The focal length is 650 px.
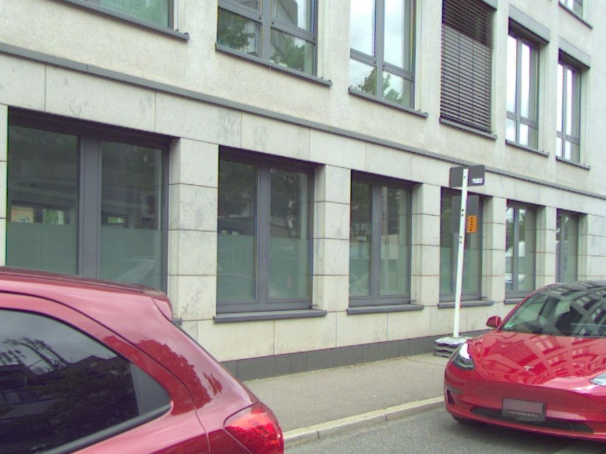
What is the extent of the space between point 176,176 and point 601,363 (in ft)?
14.5

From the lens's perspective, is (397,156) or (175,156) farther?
(397,156)

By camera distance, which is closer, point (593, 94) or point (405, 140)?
point (405, 140)

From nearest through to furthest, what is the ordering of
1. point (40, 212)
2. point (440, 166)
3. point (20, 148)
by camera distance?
point (40, 212)
point (20, 148)
point (440, 166)

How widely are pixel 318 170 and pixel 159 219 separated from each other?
289 centimetres

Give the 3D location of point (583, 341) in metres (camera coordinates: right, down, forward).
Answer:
(2.45, 1.01, 6.36)

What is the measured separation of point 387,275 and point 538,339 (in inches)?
174

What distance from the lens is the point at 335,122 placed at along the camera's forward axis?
31.2 feet

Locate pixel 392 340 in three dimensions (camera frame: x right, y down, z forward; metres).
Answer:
(1.35, 1.70, 10.47)

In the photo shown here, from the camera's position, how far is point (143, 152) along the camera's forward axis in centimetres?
949

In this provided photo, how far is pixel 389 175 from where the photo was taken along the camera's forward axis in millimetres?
10788

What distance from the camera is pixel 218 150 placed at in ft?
25.1

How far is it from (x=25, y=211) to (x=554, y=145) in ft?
42.4

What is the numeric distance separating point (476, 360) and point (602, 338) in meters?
1.05

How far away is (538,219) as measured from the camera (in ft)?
51.8

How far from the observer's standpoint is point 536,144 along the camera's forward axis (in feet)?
49.9

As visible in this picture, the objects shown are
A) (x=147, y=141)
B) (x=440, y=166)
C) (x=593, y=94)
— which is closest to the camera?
(x=147, y=141)

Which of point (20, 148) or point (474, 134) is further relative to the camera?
point (474, 134)

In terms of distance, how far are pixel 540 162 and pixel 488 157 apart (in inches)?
99.2

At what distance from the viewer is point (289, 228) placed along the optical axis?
29.4 ft

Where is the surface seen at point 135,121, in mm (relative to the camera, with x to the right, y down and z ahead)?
(-1766, -1075, 6723)

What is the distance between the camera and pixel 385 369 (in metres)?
9.30

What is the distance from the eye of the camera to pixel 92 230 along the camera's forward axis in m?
6.45
